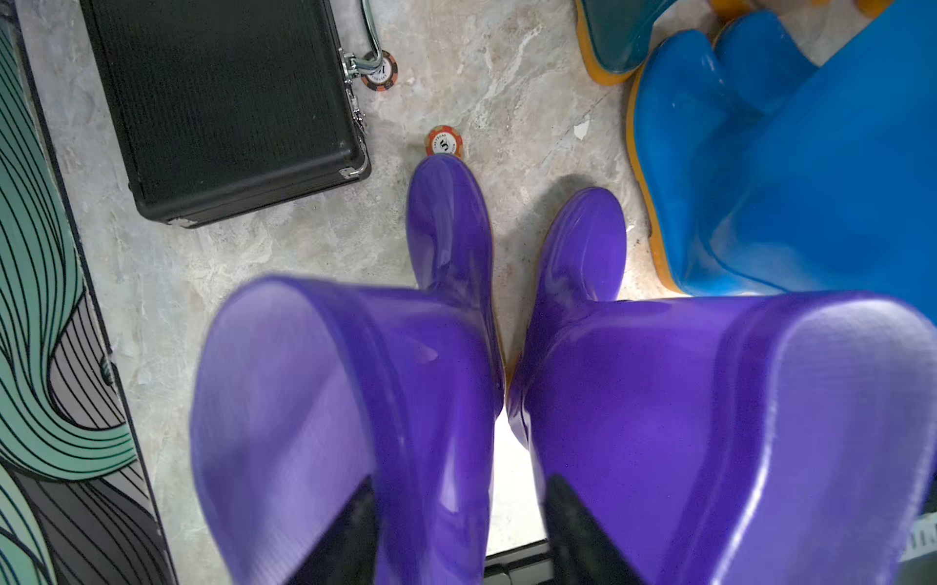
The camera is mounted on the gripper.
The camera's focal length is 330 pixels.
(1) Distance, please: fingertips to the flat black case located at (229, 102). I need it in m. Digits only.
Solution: 0.360
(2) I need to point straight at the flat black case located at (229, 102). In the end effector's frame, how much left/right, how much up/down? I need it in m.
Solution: left 0.208, up 0.103
